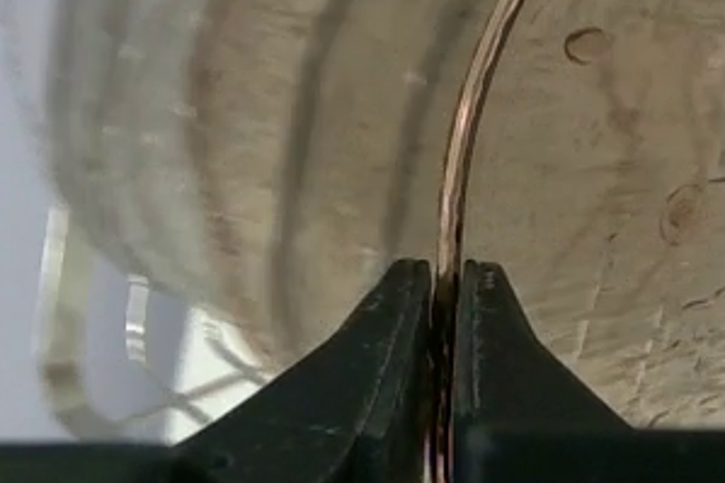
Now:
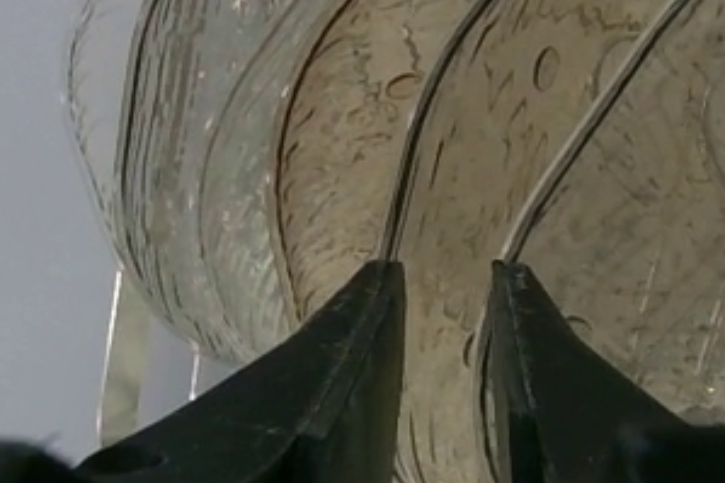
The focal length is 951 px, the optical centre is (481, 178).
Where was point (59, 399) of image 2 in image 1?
[10, 332]
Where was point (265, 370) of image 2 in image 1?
on the gripper
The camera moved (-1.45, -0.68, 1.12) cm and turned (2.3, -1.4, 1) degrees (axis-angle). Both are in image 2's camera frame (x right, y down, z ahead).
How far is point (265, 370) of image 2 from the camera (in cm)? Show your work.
Same point in image 1: it moves with the camera, so can't triangulate
Depth ≈ 9.8 cm
